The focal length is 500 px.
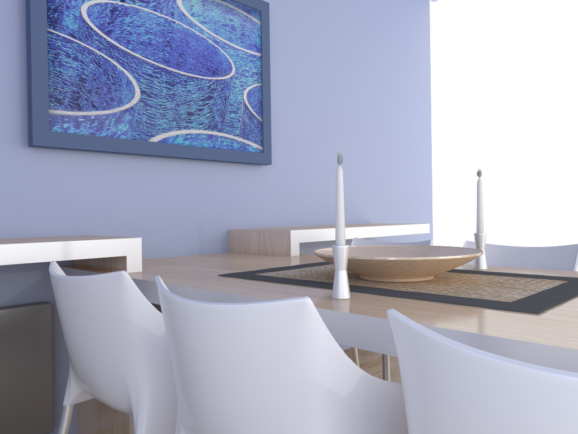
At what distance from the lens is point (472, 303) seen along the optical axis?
106 centimetres

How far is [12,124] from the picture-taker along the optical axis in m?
1.92

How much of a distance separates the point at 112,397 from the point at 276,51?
2.23 meters

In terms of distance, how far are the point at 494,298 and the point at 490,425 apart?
66 centimetres

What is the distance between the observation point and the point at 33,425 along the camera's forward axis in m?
1.89

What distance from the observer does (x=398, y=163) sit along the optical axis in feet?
12.6

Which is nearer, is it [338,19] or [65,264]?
[65,264]

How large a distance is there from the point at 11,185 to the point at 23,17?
0.66 meters

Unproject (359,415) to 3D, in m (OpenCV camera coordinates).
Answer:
(0.12, 0.33, 0.82)

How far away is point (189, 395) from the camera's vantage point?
938 mm

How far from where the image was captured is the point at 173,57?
2351 millimetres

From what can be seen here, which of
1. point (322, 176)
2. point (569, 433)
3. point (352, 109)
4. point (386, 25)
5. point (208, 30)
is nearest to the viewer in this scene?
point (569, 433)

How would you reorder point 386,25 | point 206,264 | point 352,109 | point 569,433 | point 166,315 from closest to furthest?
point 569,433 → point 166,315 → point 206,264 → point 352,109 → point 386,25

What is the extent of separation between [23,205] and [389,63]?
2.79m

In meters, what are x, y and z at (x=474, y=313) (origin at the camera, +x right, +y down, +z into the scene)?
(0.36, 0.19, 0.97)

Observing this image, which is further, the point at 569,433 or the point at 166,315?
the point at 166,315

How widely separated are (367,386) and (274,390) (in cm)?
16

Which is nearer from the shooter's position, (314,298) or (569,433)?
(569,433)

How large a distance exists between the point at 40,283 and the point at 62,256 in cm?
49

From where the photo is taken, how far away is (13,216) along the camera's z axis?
1.92 m

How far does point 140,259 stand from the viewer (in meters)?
1.80

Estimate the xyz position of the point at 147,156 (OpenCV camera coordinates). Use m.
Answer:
(-0.66, -0.28, 2.33)

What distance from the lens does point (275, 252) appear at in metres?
2.42
